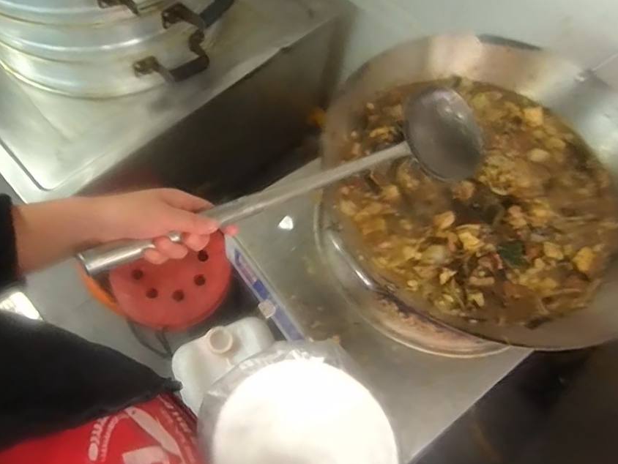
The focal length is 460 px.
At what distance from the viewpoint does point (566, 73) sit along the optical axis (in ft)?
2.578

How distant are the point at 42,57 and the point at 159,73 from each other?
261 mm

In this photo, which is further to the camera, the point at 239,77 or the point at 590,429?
the point at 239,77

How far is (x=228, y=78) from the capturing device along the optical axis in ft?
3.762

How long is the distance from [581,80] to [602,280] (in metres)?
0.320

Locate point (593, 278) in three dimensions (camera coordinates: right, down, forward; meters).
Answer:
(0.386, 0.063, 0.675)

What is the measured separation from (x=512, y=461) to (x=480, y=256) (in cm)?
70.8

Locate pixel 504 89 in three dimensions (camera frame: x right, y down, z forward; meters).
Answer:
(0.319, -0.236, 0.797)

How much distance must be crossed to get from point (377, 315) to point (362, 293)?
0.043 meters

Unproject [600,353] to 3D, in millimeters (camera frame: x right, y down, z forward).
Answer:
(766, 323, 1310)

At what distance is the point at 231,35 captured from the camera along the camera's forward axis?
1.202 m

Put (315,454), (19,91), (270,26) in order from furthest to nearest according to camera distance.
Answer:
1. (270,26)
2. (19,91)
3. (315,454)

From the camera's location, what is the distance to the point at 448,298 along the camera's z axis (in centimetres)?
63.0

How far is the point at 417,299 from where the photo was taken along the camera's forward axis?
630 millimetres

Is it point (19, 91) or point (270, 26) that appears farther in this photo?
point (270, 26)

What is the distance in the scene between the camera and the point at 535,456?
1.077 metres

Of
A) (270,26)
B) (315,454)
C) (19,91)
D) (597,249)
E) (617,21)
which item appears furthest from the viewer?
(270,26)

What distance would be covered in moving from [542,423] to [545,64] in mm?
853

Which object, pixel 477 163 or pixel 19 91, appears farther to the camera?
pixel 19 91

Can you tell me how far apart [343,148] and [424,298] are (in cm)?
24.2

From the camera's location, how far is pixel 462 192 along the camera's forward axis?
69.5 cm

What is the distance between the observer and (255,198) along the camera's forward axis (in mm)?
533

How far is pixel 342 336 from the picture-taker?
0.765 metres
